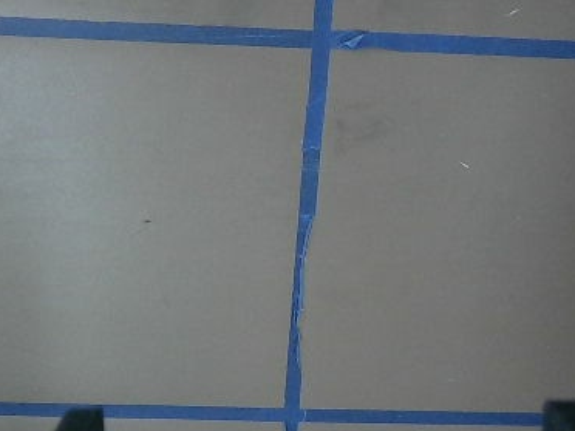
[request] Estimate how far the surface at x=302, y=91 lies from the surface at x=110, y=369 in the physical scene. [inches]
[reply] 8.2
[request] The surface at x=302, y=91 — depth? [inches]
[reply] 15.4
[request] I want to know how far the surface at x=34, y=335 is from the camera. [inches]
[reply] 17.1
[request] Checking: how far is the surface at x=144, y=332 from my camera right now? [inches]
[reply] 17.2
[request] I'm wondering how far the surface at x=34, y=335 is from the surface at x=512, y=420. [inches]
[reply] 12.0
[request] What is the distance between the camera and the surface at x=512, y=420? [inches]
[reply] 18.8
